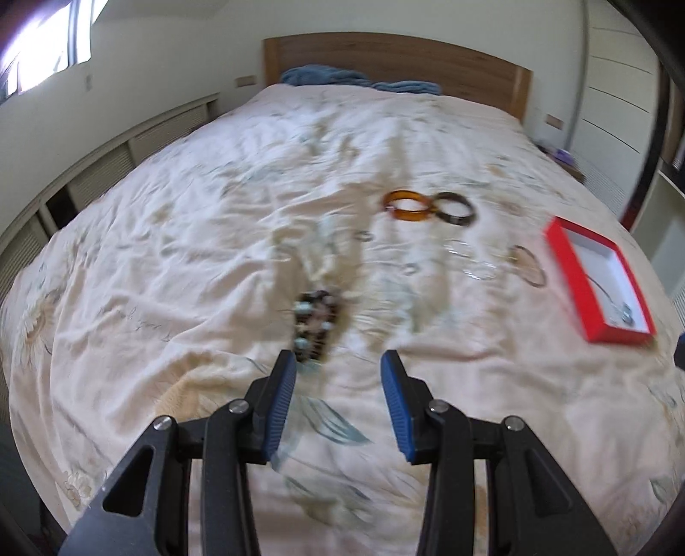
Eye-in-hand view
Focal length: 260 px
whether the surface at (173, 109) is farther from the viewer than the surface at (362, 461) Yes.
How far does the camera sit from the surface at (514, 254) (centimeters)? 30.5
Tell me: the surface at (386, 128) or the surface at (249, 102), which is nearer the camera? surface at (386, 128)
